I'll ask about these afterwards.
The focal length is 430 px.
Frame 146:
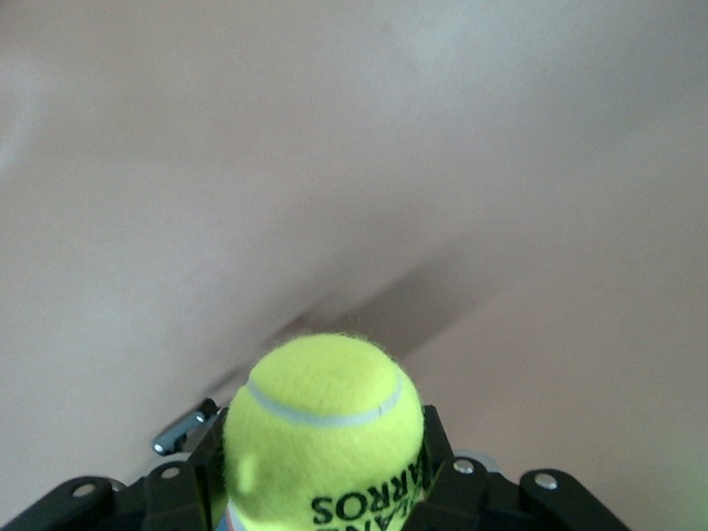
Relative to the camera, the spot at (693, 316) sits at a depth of 18 inches.
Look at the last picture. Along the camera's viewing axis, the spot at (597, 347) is 19 inches out.
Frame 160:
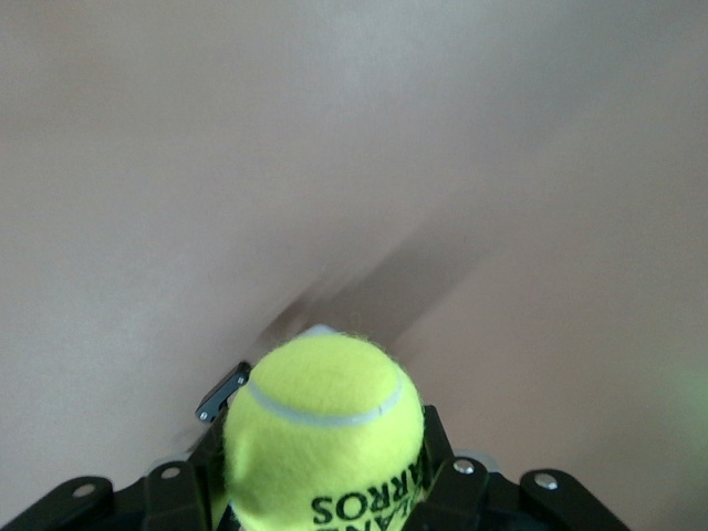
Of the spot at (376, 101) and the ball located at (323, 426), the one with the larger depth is the spot at (376, 101).
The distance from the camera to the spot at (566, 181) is 18 inches.
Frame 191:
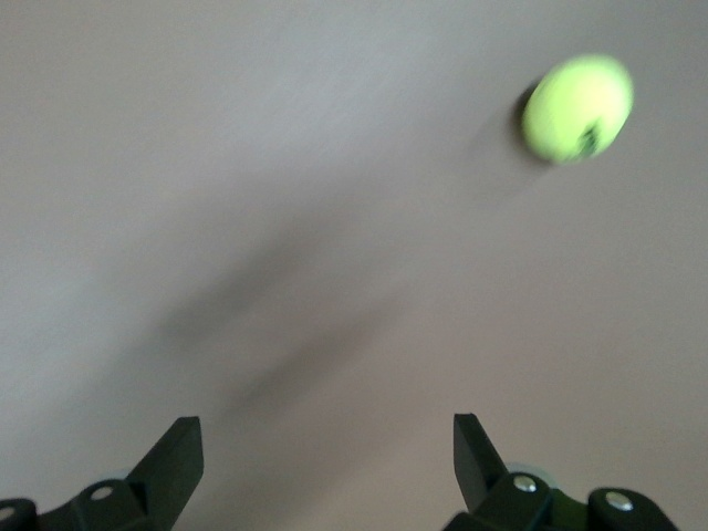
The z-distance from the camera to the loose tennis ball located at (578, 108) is 12 inches.
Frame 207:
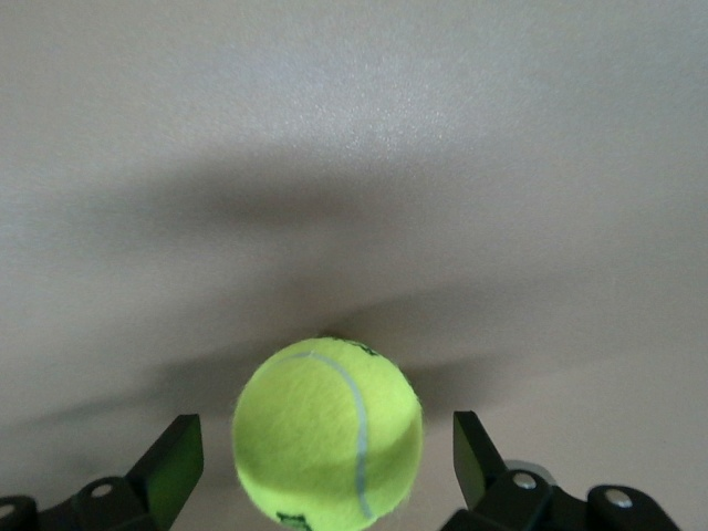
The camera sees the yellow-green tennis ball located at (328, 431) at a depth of 5 inches.
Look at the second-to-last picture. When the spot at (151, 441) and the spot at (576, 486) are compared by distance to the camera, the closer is the spot at (151, 441).
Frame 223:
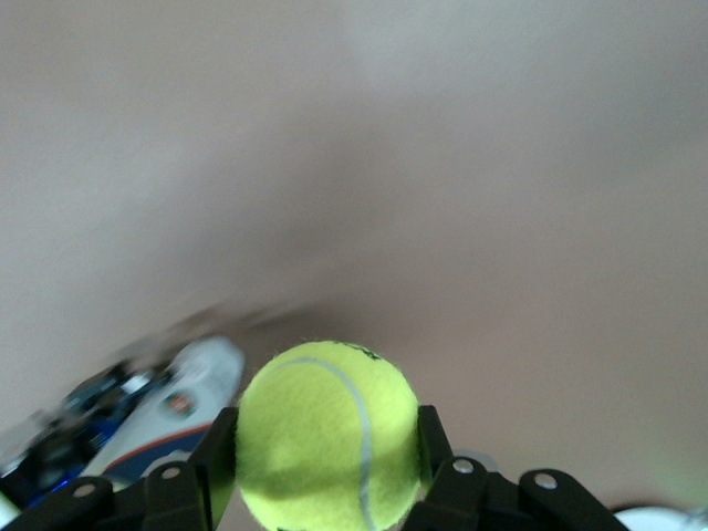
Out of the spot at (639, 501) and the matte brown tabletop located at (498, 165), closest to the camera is the matte brown tabletop located at (498, 165).
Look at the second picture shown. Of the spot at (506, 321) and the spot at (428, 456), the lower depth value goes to the spot at (428, 456).
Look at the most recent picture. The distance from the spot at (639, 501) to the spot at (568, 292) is 14 inches.
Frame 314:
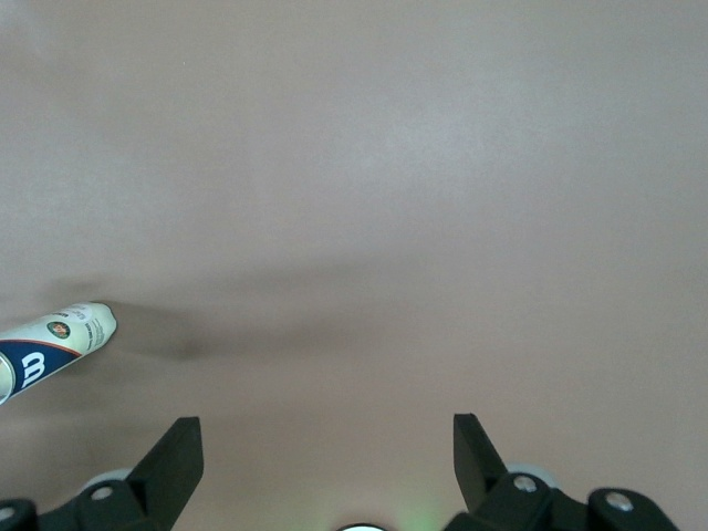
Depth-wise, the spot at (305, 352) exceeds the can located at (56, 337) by 5 inches.
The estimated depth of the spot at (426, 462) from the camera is 27 inches.
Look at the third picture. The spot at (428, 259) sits 14 inches from the camera.
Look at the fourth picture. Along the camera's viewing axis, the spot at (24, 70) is 6 inches out.
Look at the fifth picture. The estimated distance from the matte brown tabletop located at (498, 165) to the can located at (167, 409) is 15 inches.
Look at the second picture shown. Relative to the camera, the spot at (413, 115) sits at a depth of 16 inches.
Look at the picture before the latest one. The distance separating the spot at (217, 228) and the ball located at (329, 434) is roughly 13 inches.
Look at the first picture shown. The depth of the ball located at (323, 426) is 5 inches.
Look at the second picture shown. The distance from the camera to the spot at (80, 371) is 18 inches.
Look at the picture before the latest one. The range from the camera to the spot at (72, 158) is 16 inches.
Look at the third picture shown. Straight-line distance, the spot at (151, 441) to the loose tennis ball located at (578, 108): 17 inches.
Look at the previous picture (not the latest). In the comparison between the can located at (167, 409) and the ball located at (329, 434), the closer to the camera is the ball.
